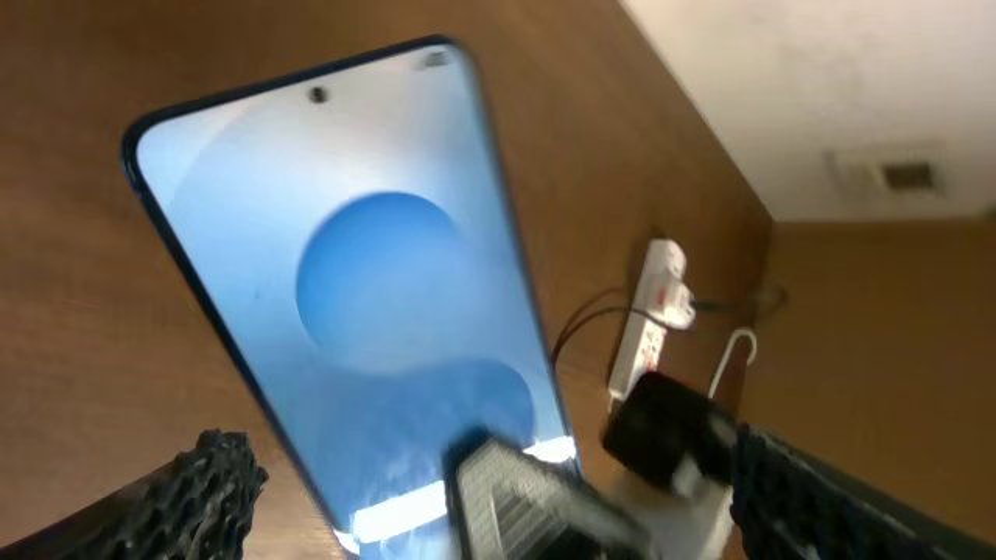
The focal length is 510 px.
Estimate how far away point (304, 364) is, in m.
0.12
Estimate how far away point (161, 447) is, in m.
0.28
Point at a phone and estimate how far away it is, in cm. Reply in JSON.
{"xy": [316, 178], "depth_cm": 10.8}
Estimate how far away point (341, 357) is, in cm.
12.1
